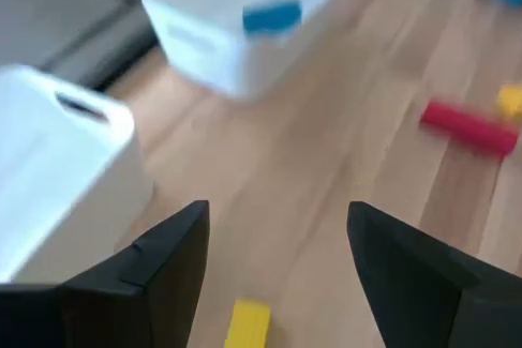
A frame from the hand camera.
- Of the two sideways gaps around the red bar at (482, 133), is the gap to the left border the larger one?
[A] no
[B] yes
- [B]
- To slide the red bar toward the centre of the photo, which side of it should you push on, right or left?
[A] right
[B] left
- [A]
